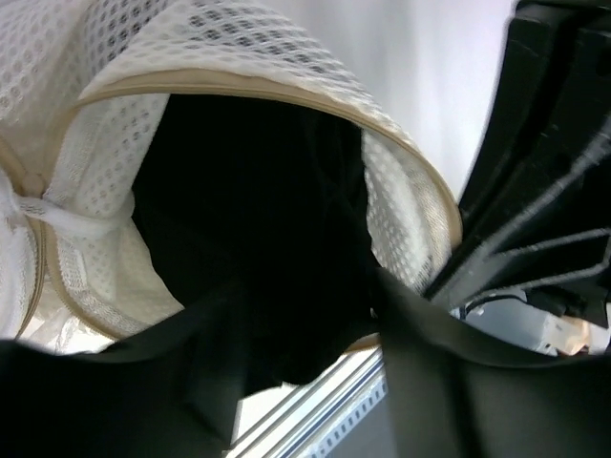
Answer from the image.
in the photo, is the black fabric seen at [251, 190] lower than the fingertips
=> No.
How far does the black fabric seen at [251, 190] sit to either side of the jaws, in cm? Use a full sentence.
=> In the left-right direction, the black fabric seen at [251, 190] is displaced from the claw by 2 centimeters to the left.
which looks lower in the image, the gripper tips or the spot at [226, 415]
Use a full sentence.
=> In the image, the spot at [226, 415] appears lower than the gripper tips.
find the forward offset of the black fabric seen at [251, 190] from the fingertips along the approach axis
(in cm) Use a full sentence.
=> Projected onto the approach axis, the distance from the fingertips to the black fabric seen at [251, 190] comes to 1 centimeter.
